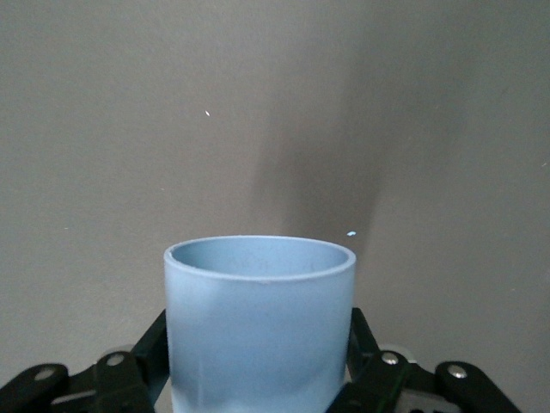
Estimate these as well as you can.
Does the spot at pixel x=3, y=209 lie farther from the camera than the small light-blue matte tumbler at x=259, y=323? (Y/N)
Y
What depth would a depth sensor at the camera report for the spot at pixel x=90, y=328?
around 28.0 cm
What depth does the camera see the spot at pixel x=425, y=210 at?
around 29.9 cm
